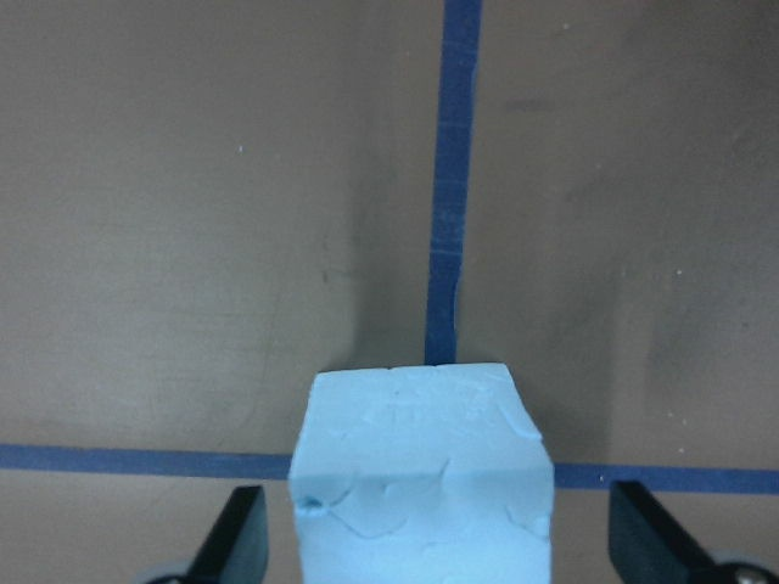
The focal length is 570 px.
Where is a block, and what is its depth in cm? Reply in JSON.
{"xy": [422, 475], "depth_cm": 12.6}
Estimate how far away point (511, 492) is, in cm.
12.6
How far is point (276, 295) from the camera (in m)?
0.17
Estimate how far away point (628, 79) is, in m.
0.16
